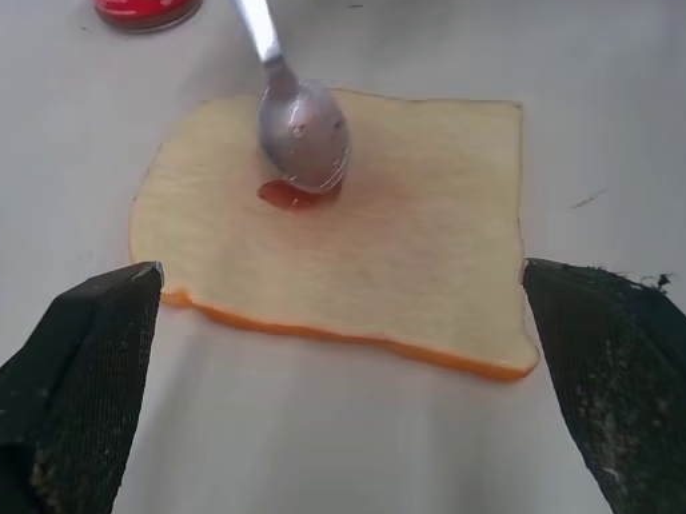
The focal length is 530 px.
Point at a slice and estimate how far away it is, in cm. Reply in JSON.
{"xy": [403, 267], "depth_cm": 17.0}
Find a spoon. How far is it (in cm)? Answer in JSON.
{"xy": [303, 135], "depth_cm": 15.5}
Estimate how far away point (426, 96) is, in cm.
22.8
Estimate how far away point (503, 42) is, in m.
0.25
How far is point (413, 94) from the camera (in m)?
0.23
